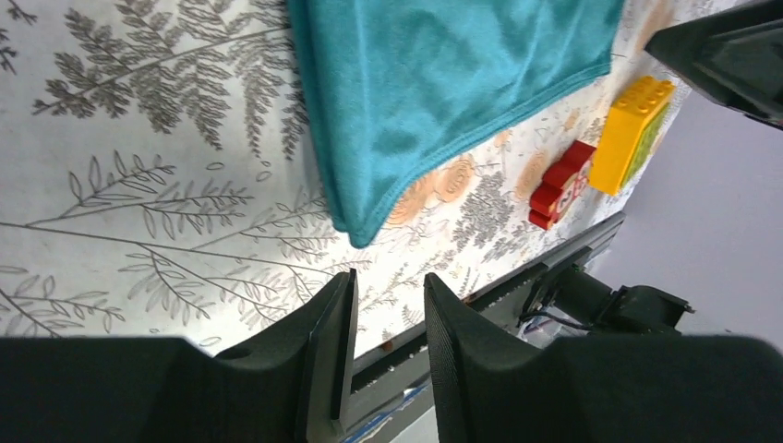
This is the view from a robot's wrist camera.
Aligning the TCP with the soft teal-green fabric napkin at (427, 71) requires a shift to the right.
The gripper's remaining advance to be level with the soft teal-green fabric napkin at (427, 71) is 6.4 cm.
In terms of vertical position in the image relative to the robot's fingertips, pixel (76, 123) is further up.
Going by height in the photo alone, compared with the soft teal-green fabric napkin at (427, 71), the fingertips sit lower.
